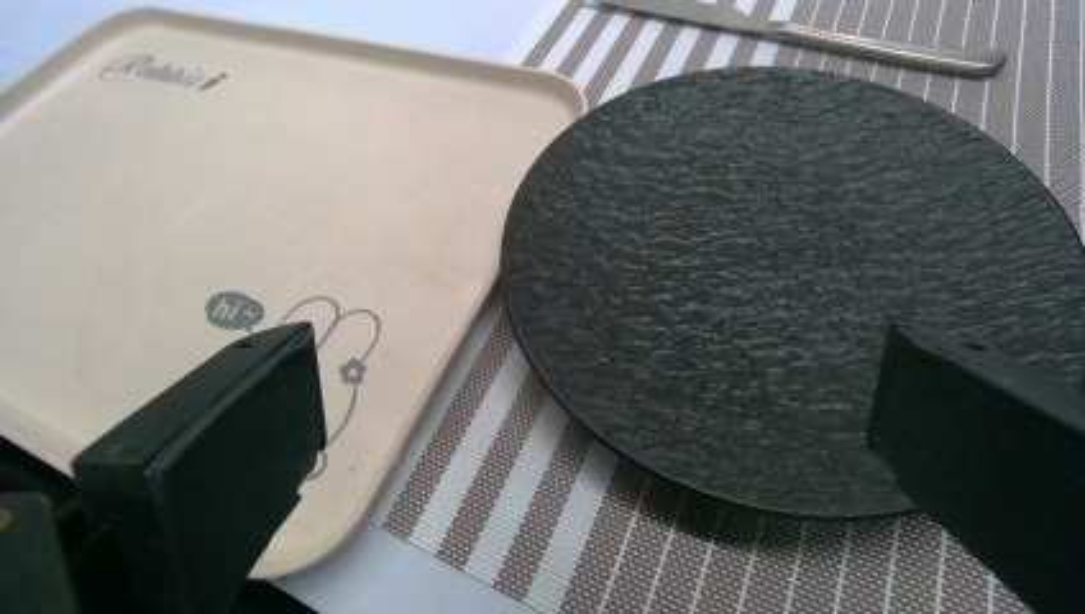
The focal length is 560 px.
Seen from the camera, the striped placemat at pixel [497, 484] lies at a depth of 201 millimeters.
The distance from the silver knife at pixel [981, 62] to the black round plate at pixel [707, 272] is 200 millimeters.
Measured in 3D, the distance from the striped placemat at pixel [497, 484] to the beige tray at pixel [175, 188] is 249 millimeters.
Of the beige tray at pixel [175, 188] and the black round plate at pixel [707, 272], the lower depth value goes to the black round plate.
